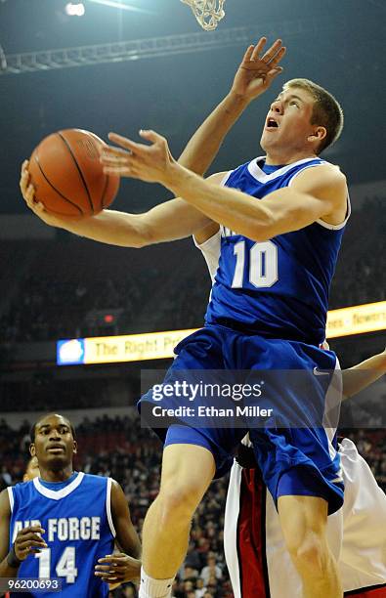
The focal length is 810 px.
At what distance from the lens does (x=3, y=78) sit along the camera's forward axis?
18.0 metres

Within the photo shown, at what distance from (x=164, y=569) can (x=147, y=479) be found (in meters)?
13.7

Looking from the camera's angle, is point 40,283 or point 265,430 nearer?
point 265,430

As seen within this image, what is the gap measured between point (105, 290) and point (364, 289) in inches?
295

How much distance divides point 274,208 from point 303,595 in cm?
136

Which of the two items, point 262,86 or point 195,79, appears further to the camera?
point 195,79

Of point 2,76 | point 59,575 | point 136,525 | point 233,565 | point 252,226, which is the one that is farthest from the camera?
point 2,76

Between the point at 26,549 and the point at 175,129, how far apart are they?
16159 mm

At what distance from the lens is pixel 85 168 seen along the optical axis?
120 inches

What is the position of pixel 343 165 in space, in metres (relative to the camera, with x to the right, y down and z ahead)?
(3.79, -3.36, 20.34)

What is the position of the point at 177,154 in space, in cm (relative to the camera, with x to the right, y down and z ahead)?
(-38, -352, 1977)

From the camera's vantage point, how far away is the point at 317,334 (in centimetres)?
322

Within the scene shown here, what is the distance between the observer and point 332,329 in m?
16.1

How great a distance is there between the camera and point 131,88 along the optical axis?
18.7 m

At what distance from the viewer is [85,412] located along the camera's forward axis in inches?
802

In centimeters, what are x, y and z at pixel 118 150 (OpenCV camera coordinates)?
(-25, -49, 269)

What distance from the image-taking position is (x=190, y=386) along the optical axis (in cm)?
303

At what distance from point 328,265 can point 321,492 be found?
37.1 inches

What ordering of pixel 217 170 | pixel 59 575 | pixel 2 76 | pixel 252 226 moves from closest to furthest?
pixel 252 226
pixel 59 575
pixel 2 76
pixel 217 170

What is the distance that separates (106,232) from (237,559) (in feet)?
4.82

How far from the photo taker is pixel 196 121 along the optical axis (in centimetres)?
1905

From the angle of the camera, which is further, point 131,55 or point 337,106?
point 131,55

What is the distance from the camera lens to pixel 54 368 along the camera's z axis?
20.4 metres
